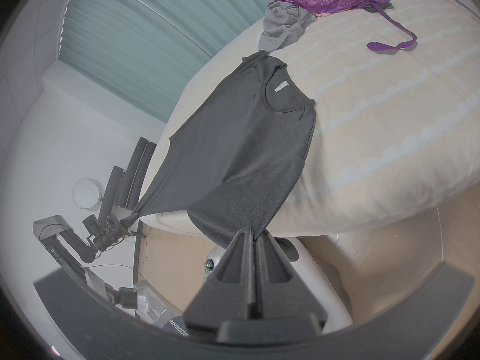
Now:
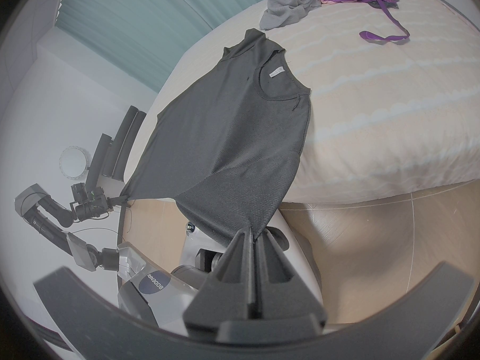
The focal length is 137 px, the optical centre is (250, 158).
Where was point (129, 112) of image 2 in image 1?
[139, 143]
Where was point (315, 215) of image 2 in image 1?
[340, 240]
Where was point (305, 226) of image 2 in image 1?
[330, 252]
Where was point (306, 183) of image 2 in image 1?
[335, 227]
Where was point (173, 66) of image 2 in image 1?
[178, 97]
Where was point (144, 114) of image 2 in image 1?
[154, 144]
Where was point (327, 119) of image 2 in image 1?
[354, 156]
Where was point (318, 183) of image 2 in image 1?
[347, 226]
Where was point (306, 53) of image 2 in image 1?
[314, 75]
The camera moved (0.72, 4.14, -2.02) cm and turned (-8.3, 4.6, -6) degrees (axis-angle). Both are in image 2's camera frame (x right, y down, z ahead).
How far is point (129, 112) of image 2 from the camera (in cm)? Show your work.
Same point in image 1: (139, 143)
Lens distortion: too large to triangulate
Depth by eye ≈ 172.8 cm
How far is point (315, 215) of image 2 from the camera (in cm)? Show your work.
Same point in image 1: (340, 240)
Lens distortion: too large to triangulate
Depth by eye ≈ 49.1 cm
